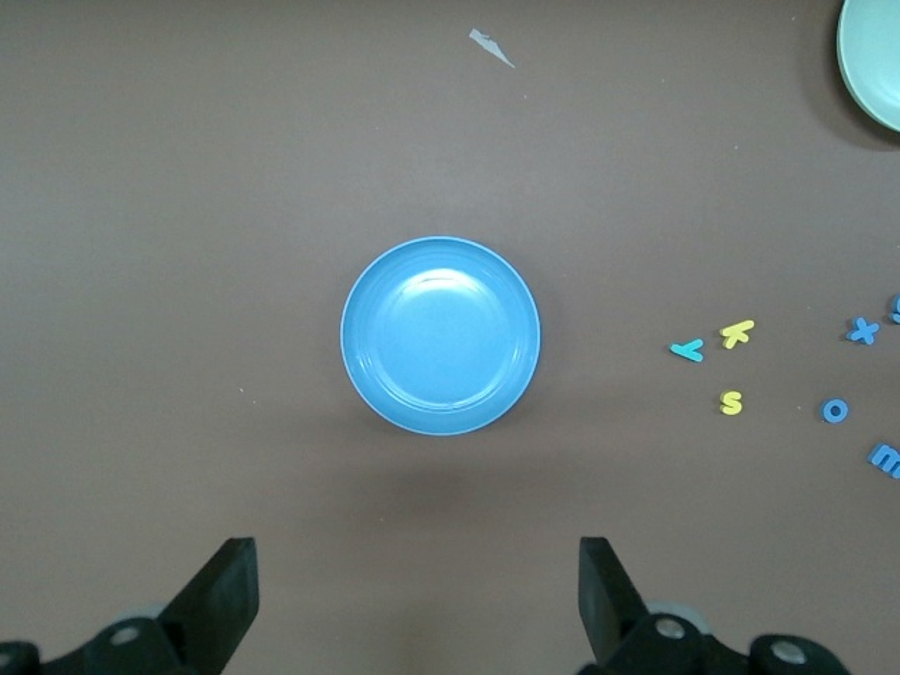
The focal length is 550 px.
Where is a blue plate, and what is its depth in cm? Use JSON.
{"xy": [439, 324], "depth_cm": 55.4}
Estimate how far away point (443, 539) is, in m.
0.585
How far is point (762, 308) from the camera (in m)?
0.557
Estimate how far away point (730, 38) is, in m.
0.529
